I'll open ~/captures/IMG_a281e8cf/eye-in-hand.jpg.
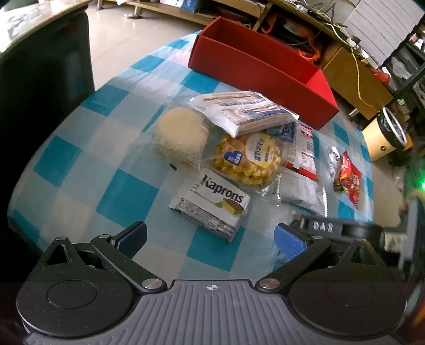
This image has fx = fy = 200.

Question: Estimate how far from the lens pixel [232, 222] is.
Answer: Its depth is about 20.8 centimetres.

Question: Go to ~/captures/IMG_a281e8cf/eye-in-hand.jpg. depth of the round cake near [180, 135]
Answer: Estimated at 19.8 centimetres.

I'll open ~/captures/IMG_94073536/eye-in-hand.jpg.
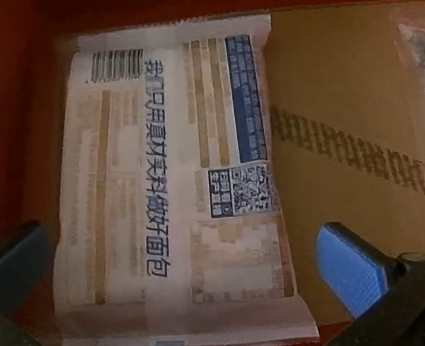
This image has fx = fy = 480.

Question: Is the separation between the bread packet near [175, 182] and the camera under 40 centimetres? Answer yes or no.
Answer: Yes.

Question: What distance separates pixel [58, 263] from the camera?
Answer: I'd estimate 16.8 centimetres.

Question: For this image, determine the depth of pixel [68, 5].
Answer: I'd say 21.7 centimetres.

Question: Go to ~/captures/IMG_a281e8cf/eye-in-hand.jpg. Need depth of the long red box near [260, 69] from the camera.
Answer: Roughly 28.1 centimetres from the viewpoint.

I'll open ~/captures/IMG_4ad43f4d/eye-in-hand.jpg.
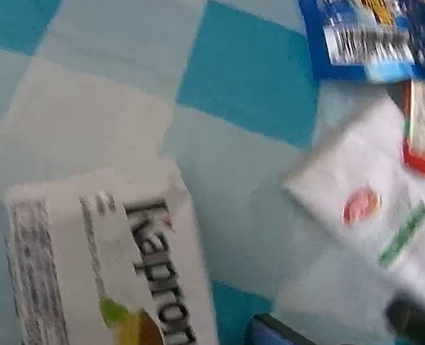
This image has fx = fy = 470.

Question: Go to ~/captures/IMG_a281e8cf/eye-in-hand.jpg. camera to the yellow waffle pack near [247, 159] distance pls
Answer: I'd estimate 21.4 centimetres.

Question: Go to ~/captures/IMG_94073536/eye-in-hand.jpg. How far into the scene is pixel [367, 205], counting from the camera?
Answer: 19.4 centimetres or so.

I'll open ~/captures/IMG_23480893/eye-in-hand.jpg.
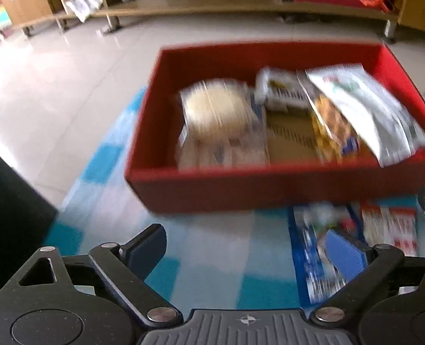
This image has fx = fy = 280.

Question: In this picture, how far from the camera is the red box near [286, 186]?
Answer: Roughly 21.8 centimetres from the viewpoint.

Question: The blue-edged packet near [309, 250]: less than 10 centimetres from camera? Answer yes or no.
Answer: No.

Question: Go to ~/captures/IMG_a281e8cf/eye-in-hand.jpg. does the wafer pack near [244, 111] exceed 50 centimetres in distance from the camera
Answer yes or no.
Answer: No.

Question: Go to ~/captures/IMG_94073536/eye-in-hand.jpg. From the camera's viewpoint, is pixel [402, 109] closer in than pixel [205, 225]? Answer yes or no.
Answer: No.

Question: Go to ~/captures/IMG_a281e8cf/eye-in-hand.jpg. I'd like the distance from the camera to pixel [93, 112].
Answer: The camera is 22.5 centimetres from pixel [93, 112].

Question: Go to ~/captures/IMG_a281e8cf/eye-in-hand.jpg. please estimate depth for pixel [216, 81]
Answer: I'd say 31.7 centimetres.

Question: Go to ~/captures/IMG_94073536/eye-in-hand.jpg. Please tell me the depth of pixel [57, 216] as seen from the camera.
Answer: Around 18.3 centimetres.

